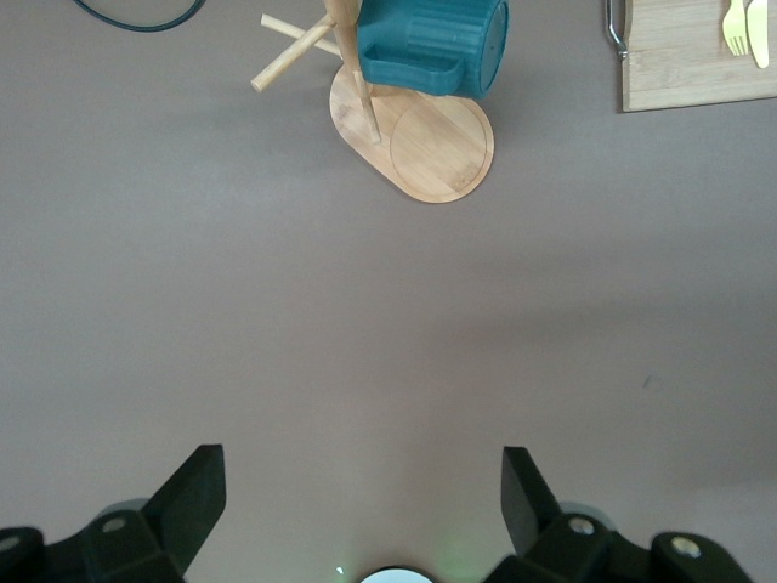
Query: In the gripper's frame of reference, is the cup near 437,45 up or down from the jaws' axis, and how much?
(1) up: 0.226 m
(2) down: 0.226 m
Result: (1) up: 0.226 m
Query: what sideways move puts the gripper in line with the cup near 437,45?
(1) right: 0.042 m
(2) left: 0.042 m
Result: (1) right: 0.042 m
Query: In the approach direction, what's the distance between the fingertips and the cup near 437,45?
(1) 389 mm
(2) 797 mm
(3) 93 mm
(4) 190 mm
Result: (4) 190 mm
